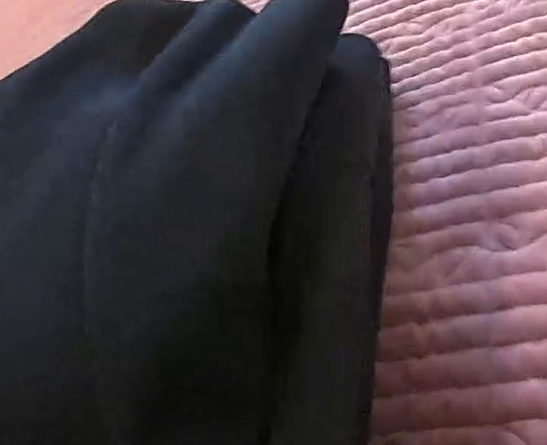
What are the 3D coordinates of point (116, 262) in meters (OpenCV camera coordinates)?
(-0.035, 0.008, 0.136)

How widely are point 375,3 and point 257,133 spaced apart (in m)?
0.137

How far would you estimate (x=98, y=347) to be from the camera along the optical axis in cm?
13.1

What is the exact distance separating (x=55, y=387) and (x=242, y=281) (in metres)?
0.051

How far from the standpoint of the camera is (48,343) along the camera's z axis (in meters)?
0.139

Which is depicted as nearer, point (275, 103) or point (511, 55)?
point (275, 103)

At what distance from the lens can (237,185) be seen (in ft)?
0.456

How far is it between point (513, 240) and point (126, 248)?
0.306ft

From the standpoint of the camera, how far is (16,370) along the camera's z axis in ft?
0.454

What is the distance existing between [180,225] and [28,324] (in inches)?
1.81

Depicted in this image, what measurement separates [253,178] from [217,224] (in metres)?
0.013

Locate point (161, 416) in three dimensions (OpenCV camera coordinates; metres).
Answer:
(-0.024, 0.040, 0.124)

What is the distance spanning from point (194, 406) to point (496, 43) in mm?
151

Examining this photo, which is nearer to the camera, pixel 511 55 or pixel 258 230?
pixel 258 230

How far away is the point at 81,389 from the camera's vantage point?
5.23 inches

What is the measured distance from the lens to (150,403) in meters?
0.124

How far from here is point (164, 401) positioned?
0.408ft

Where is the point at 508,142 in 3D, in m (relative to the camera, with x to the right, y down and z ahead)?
(0.065, -0.025, 0.164)

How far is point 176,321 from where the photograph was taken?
0.128 meters

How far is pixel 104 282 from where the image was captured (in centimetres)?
13.5
